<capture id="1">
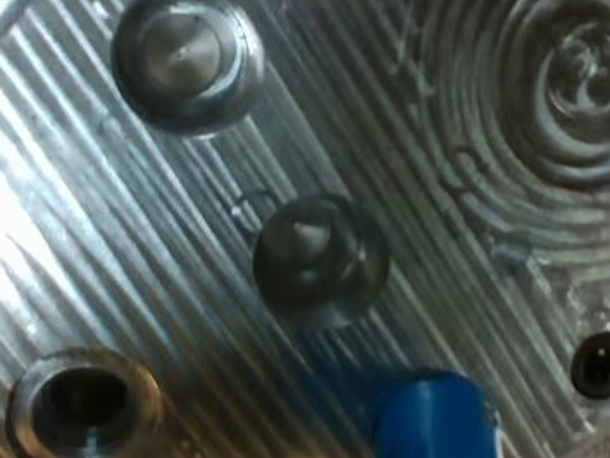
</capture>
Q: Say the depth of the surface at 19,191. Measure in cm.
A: 13.1 centimetres.
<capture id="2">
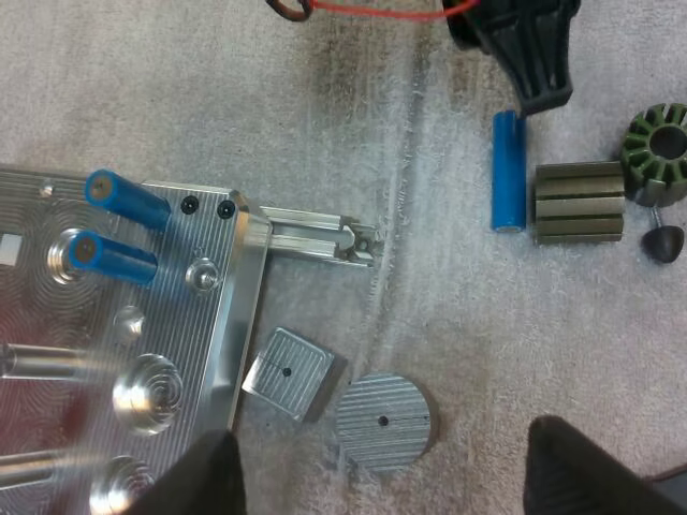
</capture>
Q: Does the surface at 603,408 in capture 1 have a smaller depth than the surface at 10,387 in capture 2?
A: Yes.
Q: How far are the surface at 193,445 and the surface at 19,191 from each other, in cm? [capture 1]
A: 4.0 centimetres.
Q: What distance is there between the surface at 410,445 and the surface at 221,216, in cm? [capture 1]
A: 3.8 centimetres.
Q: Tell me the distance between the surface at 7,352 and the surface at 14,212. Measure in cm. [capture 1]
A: 1.8 centimetres.
